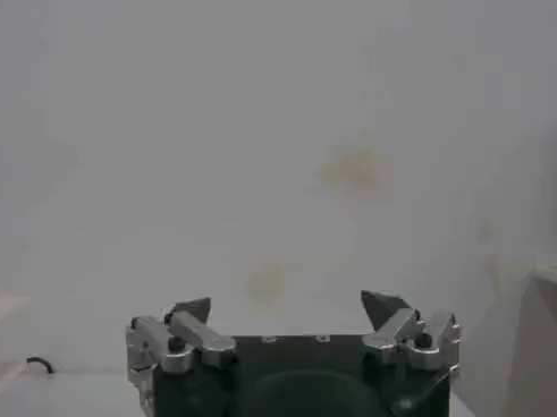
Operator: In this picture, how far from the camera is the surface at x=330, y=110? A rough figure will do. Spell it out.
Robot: five hundred ninety-six millimetres
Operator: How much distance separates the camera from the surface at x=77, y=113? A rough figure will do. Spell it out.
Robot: five hundred ninety-one millimetres
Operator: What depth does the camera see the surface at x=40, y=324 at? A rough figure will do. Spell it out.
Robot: six hundred one millimetres
